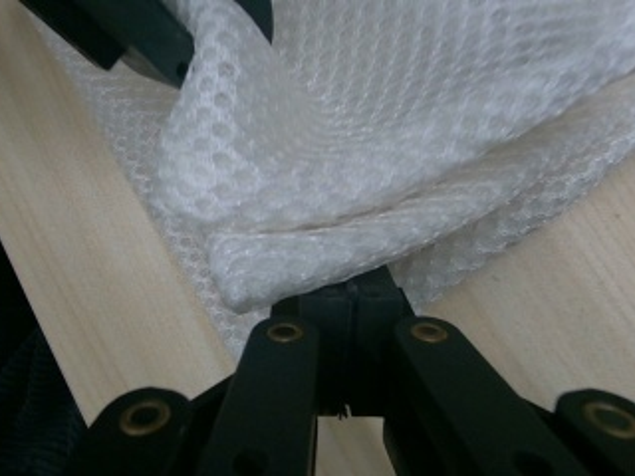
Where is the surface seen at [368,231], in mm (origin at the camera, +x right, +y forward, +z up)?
(8, 71, 1)

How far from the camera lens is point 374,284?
2.79 inches

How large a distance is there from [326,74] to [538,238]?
67mm

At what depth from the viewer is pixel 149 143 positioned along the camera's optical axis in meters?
0.119

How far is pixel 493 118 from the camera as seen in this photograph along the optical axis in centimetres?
7.8

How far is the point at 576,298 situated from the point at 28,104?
16.6cm

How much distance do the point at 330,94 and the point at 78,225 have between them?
0.083 m

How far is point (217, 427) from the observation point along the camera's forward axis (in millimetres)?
46

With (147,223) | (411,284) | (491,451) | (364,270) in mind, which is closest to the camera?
(491,451)

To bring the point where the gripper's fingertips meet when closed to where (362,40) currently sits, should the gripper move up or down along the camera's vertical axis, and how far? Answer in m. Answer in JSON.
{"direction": "up", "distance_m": 0.054}

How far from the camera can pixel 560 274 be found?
0.109 meters

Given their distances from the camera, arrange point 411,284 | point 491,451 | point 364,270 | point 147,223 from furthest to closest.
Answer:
point 147,223
point 411,284
point 364,270
point 491,451

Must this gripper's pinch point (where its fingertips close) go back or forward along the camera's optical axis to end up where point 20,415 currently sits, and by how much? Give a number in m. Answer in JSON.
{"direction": "forward", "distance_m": 0.043}

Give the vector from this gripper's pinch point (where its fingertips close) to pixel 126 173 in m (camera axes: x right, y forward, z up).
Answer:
(-0.059, 0.011, 0.025)

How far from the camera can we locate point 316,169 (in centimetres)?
7.4

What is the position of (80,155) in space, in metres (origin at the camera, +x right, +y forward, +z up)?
(-0.072, 0.127, 0.025)

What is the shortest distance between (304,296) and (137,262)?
7.2 centimetres

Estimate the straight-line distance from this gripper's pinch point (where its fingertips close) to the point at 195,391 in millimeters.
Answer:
50

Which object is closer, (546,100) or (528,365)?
(546,100)

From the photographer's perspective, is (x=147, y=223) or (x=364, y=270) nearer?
(x=364, y=270)

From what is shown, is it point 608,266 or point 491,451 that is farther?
point 608,266

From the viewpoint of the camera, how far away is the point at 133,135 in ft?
0.393

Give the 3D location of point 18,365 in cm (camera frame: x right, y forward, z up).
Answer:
(-11.5, 15.8, -4.9)

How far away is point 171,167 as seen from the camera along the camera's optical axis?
0.075 m

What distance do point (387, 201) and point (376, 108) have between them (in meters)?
0.039

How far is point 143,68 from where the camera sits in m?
0.081

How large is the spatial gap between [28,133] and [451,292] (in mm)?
133
